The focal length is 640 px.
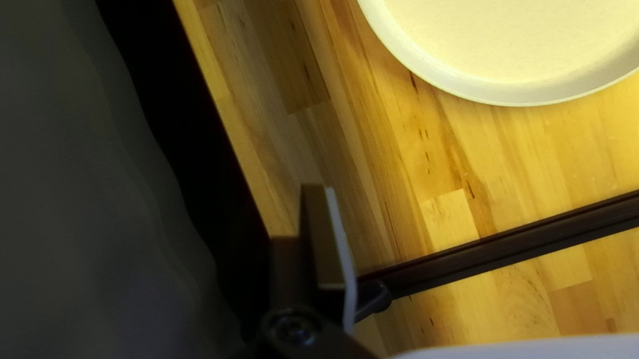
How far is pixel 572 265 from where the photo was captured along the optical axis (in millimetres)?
511

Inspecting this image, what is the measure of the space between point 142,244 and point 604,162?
377 millimetres

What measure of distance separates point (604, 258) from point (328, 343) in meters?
0.463

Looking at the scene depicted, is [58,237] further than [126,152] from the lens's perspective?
No

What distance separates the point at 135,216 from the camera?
55.8 cm

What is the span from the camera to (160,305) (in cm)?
54.9

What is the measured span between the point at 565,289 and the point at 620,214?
0.070 meters

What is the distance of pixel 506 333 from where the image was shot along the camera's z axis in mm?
527

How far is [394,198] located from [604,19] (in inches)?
7.30

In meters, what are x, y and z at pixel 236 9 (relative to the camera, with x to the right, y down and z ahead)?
(-0.062, -0.124, 0.470)

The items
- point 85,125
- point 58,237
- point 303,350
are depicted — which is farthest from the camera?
point 85,125

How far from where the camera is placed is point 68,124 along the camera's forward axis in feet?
1.681

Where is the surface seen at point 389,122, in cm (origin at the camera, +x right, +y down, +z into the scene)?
(5.1, -4.2, 48.8)

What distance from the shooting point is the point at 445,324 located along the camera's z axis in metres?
0.526

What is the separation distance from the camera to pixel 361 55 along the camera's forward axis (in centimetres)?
47.6

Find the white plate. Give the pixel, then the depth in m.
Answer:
[520, 90], 0.471 m

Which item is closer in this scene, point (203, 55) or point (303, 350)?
point (303, 350)

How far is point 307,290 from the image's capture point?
11.8 centimetres
